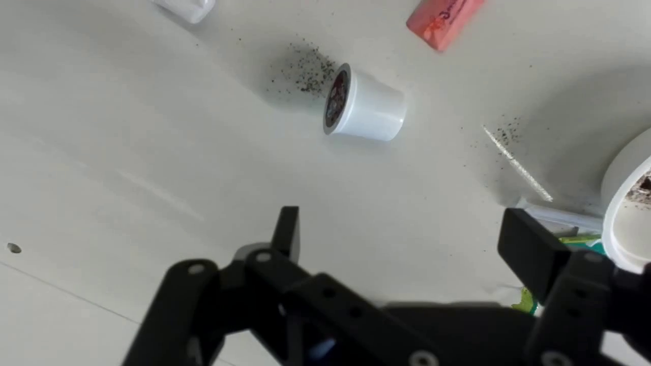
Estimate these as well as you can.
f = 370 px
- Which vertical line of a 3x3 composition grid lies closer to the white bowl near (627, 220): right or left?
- right
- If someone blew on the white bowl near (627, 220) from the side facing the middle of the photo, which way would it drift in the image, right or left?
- right
